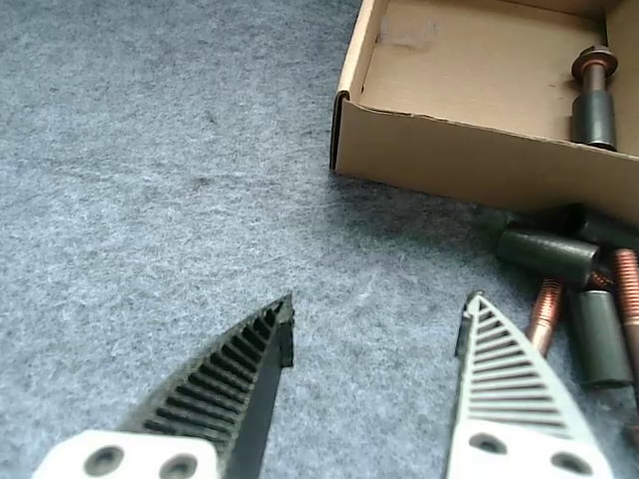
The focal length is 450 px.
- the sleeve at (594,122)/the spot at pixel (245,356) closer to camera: The spot at pixel (245,356).
